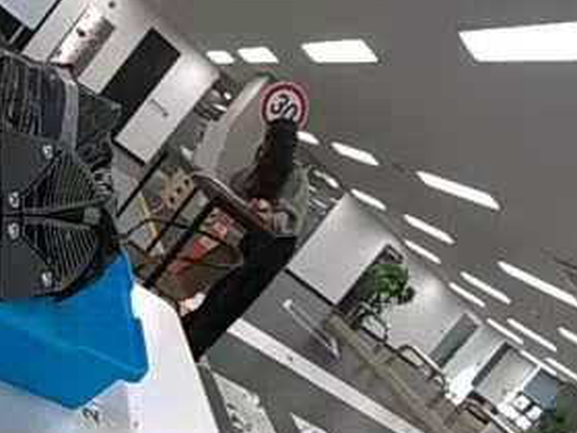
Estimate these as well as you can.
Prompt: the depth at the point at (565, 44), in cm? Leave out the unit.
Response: 241

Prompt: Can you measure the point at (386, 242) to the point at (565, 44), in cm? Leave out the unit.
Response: 404

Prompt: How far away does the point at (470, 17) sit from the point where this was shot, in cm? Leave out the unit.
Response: 272

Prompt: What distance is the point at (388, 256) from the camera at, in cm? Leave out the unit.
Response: 624

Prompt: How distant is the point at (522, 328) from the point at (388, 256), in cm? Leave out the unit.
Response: 200

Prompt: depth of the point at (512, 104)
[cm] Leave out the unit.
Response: 319

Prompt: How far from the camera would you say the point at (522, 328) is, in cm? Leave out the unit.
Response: 631

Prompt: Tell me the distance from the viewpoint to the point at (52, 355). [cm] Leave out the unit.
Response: 36

